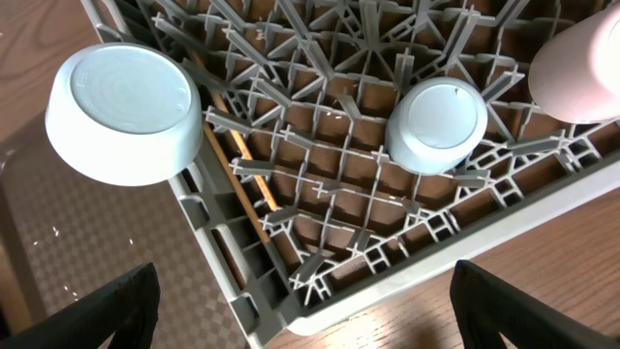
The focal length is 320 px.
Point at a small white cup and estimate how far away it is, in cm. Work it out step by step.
Position in the image: (436, 129)
Edges: (405, 95), (465, 155)
Span in the image = sqrt((465 - 405)**2 + (155 - 95)**2) = 85 px
True span ~ 5.7 cm
Depth = focal length * true span / span in the image = 320 * 5.7 / 85 = 21.5 cm
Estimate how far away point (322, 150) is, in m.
0.334
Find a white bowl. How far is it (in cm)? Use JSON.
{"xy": [123, 120], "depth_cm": 22.3}
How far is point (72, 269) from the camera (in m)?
0.419
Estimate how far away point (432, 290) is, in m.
0.307
